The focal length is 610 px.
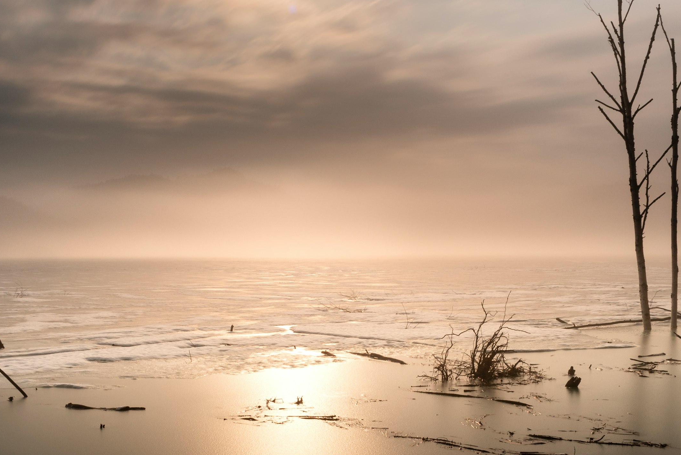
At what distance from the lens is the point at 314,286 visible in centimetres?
3723

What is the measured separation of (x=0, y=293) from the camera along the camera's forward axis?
30.6 m

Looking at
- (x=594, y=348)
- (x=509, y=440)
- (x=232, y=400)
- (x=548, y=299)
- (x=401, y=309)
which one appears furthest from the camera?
(x=548, y=299)

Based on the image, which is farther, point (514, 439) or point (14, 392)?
point (14, 392)

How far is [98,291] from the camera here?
32.5 metres

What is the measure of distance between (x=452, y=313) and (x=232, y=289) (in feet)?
56.5

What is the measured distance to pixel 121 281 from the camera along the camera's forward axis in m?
43.9

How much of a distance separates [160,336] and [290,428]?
27.4 ft

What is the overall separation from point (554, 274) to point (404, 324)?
39.0 metres

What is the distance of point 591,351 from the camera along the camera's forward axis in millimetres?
11812

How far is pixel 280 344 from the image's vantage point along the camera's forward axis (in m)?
12.7

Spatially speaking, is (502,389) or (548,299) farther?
(548,299)

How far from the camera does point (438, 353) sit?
11.4m

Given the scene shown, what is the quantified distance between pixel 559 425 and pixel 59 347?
9911mm

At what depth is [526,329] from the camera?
50.6 feet

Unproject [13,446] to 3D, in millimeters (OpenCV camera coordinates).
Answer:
(-3243, 2175, 5665)

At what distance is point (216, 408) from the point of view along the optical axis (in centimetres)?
724

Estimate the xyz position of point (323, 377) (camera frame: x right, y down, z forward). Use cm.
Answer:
(-27, 235, 925)

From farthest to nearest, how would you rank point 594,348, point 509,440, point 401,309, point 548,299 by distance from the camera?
point 548,299 → point 401,309 → point 594,348 → point 509,440

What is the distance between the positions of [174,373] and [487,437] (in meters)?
5.50

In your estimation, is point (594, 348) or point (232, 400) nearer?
point (232, 400)

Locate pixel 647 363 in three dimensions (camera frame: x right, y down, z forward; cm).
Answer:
(511, 231, 1033)

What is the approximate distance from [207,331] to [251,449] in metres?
9.53
